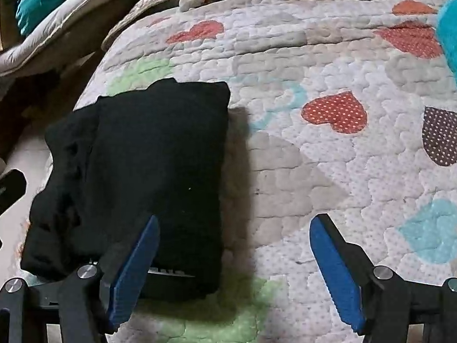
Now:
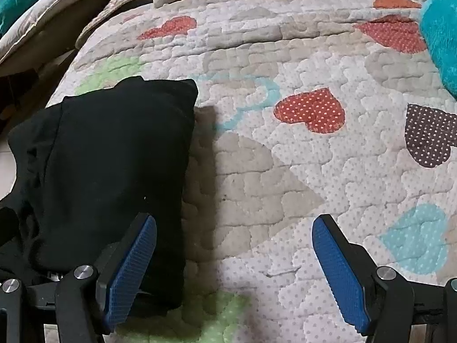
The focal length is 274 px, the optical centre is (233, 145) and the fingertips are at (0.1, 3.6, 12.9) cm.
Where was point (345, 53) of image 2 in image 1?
[367, 58]
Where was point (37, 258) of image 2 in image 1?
[76, 246]
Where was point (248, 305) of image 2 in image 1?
[280, 290]
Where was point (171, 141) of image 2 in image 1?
[205, 139]
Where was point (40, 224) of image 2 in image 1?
[81, 214]
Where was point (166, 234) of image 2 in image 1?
[205, 225]
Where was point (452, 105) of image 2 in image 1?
out of view
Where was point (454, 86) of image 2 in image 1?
out of view
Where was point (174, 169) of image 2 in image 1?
[210, 165]
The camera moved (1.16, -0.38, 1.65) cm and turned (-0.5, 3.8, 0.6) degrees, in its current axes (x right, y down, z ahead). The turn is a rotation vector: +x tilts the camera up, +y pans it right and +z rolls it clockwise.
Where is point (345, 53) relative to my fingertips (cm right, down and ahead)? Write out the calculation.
In image 1: (367, 58)
Lens distortion: too large to triangulate
Depth by eye ≈ 27.6 cm
Right of the camera ≈ 12.6 cm
Down from the camera ≈ -10.2 cm
Offset = (right, down, depth) − fingertips = (12.6, -10.2, 27.6) − (0.1, 3.6, 12.9) = (12.5, -13.8, 14.7) cm
If I closed now, would that point be between the fingertips? no
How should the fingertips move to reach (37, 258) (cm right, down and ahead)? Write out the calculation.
In image 1: (76, 246)
Lens distortion: too large to triangulate
Depth by eye ≈ 12.6 cm
Right of the camera ≈ -12.1 cm
Down from the camera ≈ 7.0 cm
Offset = (right, down, depth) − fingertips = (-12.1, 7.0, 12.6) − (0.1, 3.6, 12.9) = (-12.2, 3.4, -0.3) cm
If I closed now, would that point be between the fingertips? no
